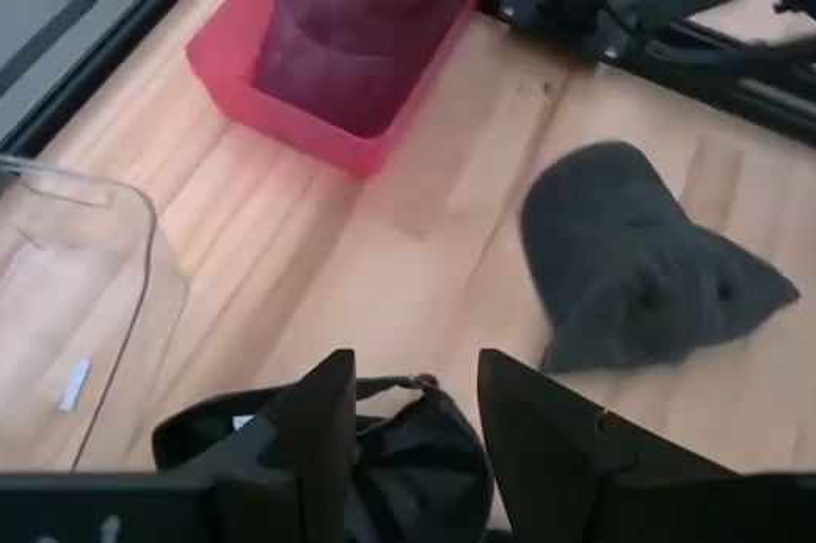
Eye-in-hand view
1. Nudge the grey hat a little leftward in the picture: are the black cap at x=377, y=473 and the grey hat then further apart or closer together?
Closer together
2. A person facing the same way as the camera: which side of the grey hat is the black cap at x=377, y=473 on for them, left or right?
Left
